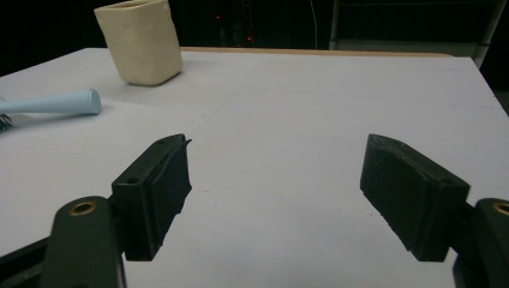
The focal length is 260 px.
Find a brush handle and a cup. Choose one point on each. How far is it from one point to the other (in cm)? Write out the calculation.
Brush handle: pixel (79, 102), depth ≈ 30.8 cm
Cup: pixel (135, 22), depth ≈ 33.2 cm
Gap in the image plane ≈ 12.0 cm
Depth gap = 33.2 - 30.8 = 2.4 cm
Total distance = sqrt(gap in the image plane^2 + depth gap^2) = sqrt(12.0^2 + 2.4^2) = 12.2 cm
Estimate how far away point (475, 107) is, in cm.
25.8
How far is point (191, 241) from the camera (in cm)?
16.2
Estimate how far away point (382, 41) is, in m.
1.540
